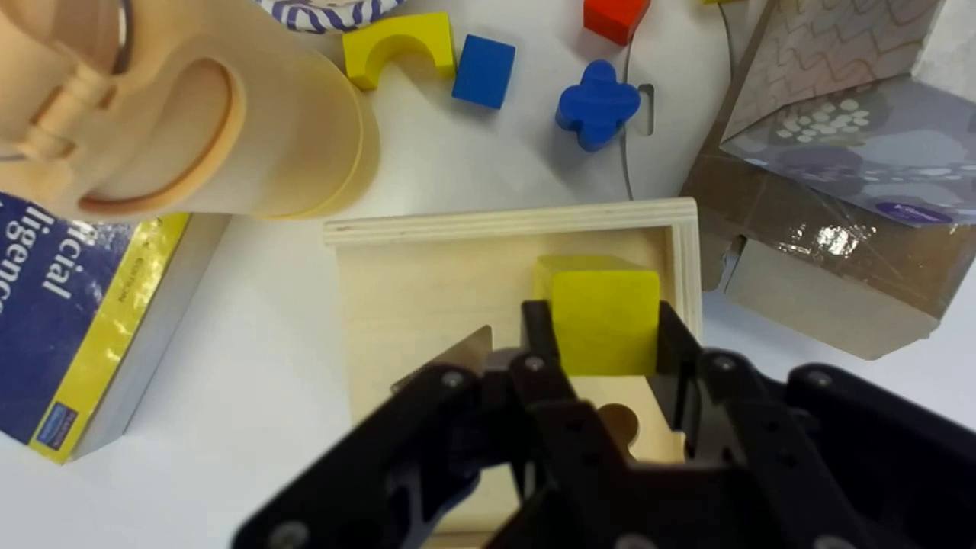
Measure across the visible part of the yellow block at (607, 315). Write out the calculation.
Actual size: about 2.9 cm
Endpoints: (552, 315), (658, 315)
Size in pixels = 658 - 552 = 106 px
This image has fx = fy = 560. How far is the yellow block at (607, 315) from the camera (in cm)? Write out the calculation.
Depth = focal length * actual size / size in pixels = 560 * 2.9 / 106 = 15.3 cm
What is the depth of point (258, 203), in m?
0.226
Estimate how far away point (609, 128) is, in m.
0.301
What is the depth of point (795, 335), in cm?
34.4
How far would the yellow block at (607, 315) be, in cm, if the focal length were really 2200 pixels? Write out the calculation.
Depth = focal length * actual size / size in pixels = 2200 * 2.9 / 106 = 60.2 cm
